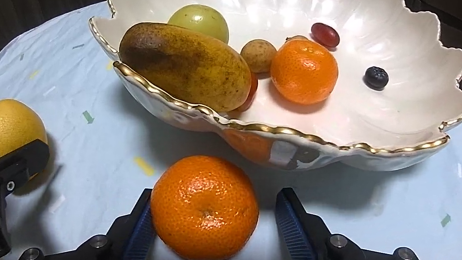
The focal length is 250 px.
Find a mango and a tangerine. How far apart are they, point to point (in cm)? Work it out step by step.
Mango: pixel (193, 65), depth ~ 9.6 cm
Tangerine: pixel (204, 207), depth ~ 9.0 cm
Difference across the image ~ 5.6 cm
Depth difference = 9.6 - 9.0 = 0.6 cm
Distance = sqrt(difference across the image**2 + depth difference**2) = sqrt(5.6**2 + 0.6**2) = 5.6 cm
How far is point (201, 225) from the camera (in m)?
0.09
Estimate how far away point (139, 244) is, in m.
0.09
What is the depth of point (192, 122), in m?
0.10
